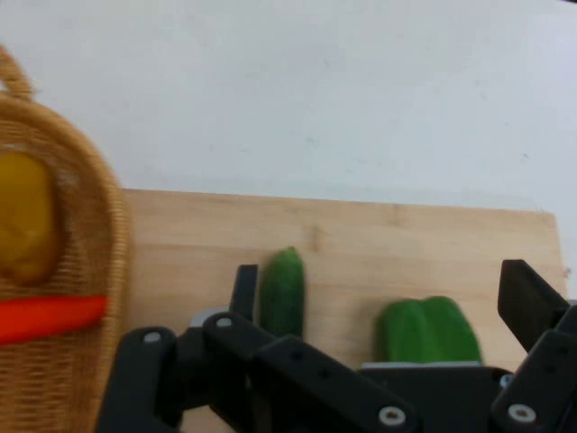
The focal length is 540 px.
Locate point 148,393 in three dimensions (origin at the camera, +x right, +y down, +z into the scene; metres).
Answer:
(-0.027, 0.035, 0.107)

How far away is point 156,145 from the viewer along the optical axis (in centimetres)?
45.5

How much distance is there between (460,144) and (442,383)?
14.68 inches

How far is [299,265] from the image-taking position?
0.371 metres

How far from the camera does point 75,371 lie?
14.22 inches

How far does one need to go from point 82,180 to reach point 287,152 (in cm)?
15.9

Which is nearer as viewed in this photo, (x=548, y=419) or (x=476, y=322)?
(x=548, y=419)

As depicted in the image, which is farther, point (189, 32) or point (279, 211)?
point (189, 32)

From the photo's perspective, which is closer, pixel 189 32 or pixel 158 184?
pixel 158 184

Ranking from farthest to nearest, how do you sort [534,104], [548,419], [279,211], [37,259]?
[534,104]
[279,211]
[37,259]
[548,419]

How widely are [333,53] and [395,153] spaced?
0.116m

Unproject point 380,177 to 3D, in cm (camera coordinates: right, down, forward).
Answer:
(7.3, -3.1, 44.0)

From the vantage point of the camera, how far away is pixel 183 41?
19.79 inches

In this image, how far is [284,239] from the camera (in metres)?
0.410

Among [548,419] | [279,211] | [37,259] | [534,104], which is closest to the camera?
[548,419]

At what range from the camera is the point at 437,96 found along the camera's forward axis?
1.560 ft

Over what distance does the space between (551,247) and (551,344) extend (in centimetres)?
33.2

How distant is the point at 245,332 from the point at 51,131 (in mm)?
295

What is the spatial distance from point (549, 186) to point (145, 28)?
1.247ft

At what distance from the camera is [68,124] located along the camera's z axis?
363 millimetres

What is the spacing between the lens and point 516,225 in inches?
16.60

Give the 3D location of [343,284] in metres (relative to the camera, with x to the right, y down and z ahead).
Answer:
(0.039, 0.050, 0.398)

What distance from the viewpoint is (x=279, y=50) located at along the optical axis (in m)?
0.496
